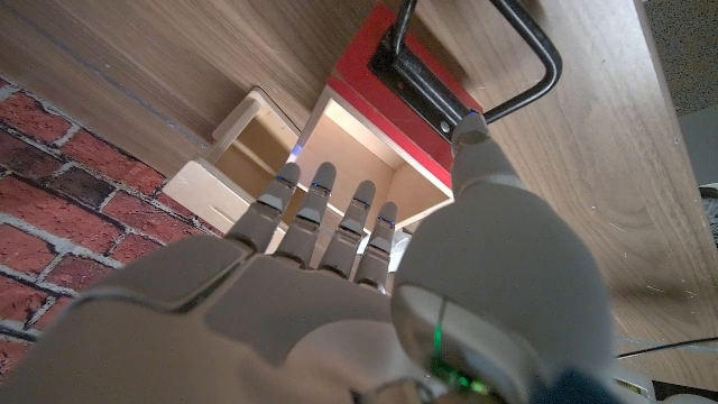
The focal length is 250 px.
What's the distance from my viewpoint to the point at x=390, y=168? about 306mm
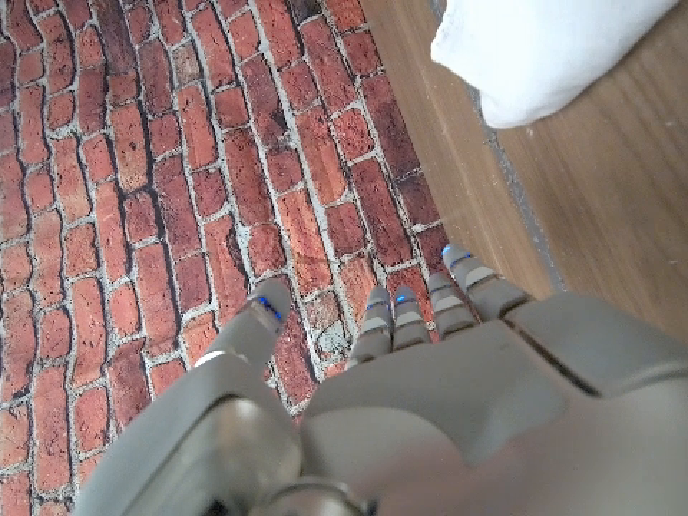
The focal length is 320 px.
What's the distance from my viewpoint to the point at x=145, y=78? about 713mm
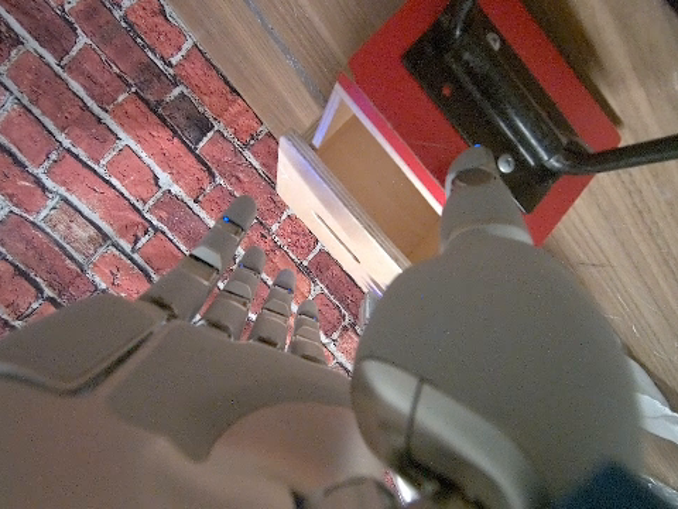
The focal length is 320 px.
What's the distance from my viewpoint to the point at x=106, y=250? about 540mm
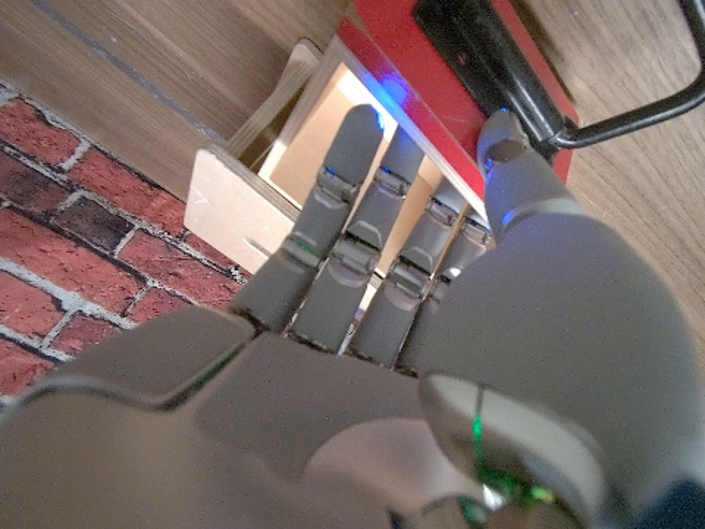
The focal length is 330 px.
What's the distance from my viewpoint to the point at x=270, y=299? about 105mm
